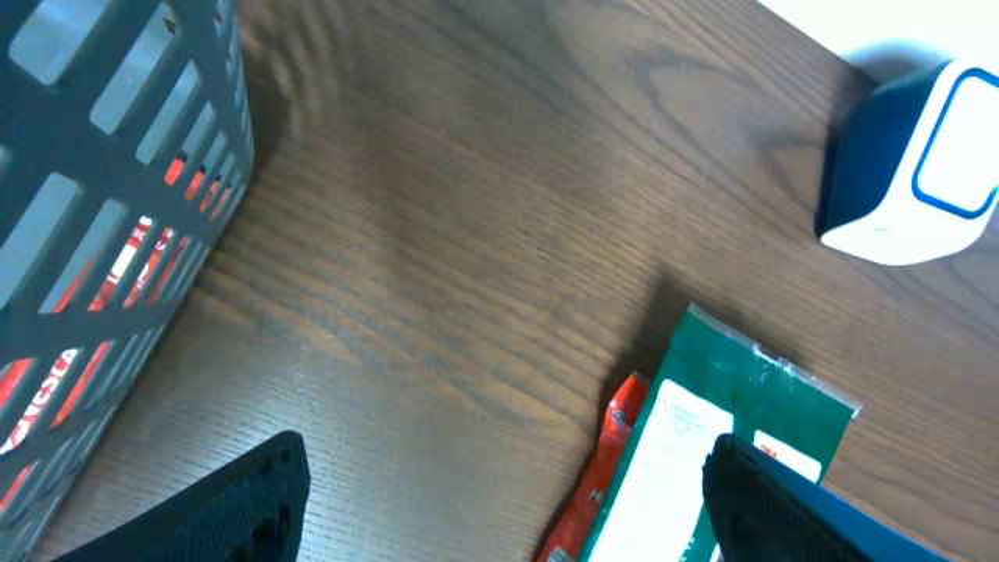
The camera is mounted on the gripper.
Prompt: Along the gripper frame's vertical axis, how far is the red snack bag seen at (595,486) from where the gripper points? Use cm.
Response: down by 16.0 cm

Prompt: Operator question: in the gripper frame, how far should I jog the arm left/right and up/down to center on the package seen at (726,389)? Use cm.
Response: right by 12.9 cm and down by 11.1 cm

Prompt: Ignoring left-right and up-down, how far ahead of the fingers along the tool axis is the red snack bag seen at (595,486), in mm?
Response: 138 mm

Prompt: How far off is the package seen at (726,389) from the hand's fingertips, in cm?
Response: 23.6 cm

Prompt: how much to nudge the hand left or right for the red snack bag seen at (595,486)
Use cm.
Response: right by 5.3 cm

